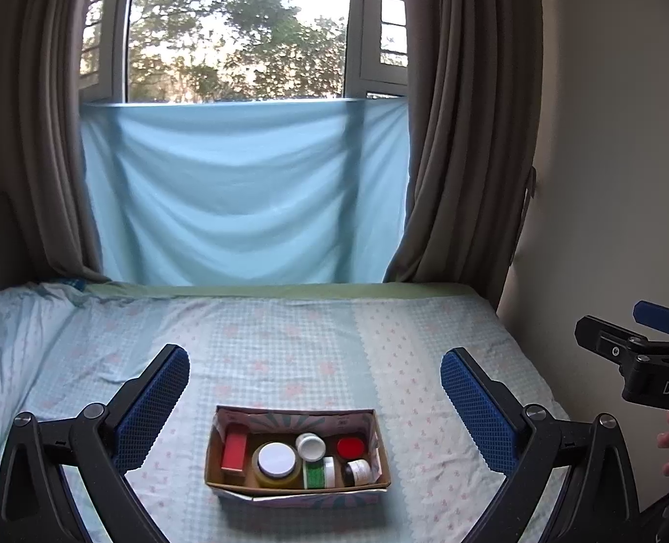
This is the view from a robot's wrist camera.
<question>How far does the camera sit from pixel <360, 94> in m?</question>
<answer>0.900</answer>
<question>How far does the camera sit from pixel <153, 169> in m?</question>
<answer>0.907</answer>
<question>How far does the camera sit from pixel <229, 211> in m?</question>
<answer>1.042</answer>
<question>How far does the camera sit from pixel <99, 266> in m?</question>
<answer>0.987</answer>
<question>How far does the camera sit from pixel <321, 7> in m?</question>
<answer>0.734</answer>
